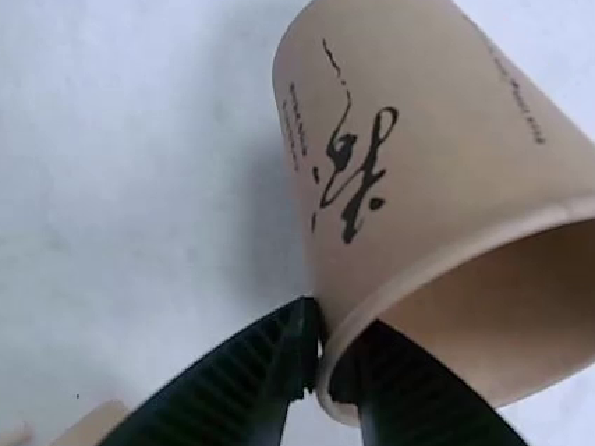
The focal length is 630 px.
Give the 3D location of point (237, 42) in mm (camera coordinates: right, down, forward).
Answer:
(-18, -56, 201)

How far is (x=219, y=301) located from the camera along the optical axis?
20.3 cm

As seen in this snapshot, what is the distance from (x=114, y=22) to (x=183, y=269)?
79mm

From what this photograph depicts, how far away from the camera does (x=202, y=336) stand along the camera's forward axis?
0.669 ft

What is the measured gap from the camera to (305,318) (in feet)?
0.408

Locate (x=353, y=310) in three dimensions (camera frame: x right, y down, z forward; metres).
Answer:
(0.010, 0.015, 0.110)

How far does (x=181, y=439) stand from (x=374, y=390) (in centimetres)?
3.3

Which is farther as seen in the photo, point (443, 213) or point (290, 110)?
point (290, 110)

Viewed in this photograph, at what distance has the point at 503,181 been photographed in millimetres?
101

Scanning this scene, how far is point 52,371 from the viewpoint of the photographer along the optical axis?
0.208 m

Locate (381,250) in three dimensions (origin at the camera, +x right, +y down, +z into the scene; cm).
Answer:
(1.4, 0.5, 10.8)

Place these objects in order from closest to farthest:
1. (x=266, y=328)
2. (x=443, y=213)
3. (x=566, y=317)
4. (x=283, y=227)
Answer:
(x=443, y=213) < (x=266, y=328) < (x=566, y=317) < (x=283, y=227)

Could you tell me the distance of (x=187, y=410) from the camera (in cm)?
10.0

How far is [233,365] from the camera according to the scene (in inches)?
4.38

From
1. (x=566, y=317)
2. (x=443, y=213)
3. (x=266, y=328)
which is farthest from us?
(x=566, y=317)

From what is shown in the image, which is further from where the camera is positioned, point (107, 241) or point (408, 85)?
point (107, 241)

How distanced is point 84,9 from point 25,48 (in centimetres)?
2.2

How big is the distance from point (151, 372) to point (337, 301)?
0.361ft

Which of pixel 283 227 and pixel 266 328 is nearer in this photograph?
pixel 266 328

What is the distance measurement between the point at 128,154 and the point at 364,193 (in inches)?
4.34

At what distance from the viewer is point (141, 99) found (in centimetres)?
20.4

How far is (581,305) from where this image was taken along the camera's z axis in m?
0.149

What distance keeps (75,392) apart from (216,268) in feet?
0.196
